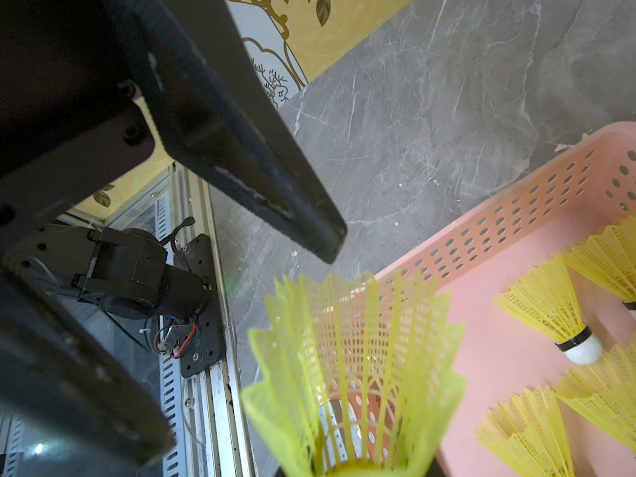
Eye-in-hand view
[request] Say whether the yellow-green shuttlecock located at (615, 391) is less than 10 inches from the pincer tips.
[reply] Yes
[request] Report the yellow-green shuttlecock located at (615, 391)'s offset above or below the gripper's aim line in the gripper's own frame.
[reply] 3.1 inches down
